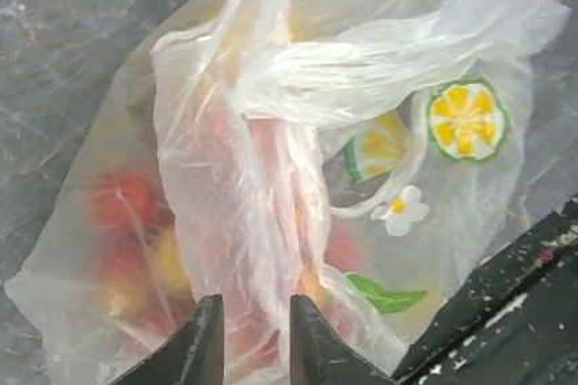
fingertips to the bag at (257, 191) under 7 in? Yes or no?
yes
